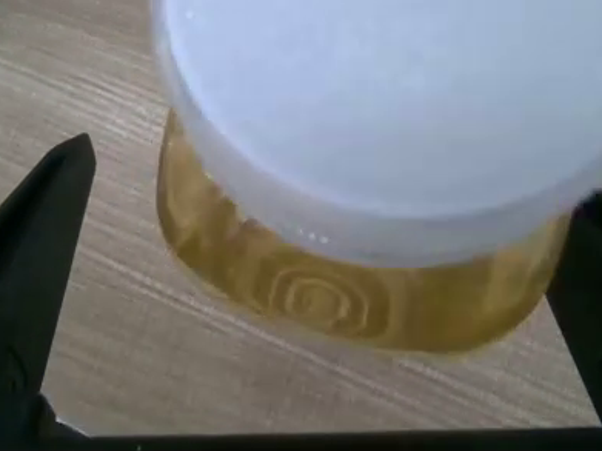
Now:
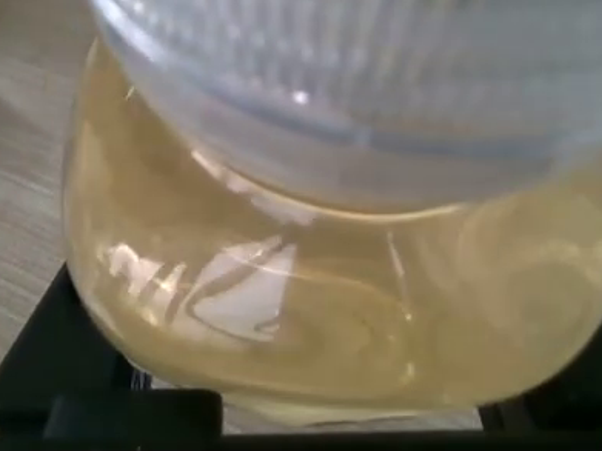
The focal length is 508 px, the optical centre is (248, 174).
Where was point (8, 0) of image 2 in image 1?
out of view
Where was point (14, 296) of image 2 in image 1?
out of view
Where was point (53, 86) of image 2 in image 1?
out of view
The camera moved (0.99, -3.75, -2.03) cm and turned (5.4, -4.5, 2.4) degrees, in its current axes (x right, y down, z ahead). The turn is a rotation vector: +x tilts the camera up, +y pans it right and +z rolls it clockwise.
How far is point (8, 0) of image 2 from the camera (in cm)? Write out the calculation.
Match in image 1: out of view, so can't triangulate
Estimated depth ≈ 36.5 cm
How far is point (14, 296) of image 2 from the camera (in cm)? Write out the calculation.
Match in image 1: out of view, so can't triangulate
Estimated depth ≈ 27.0 cm
